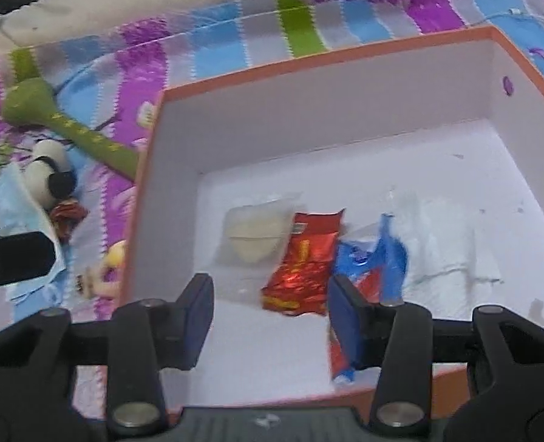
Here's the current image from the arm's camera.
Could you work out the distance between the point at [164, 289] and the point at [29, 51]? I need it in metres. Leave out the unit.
0.565
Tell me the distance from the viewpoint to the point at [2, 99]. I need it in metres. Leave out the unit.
0.628
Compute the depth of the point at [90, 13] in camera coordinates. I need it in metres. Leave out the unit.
0.654
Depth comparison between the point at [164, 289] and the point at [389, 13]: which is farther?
point at [389, 13]
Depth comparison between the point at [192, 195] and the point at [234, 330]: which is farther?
point at [192, 195]
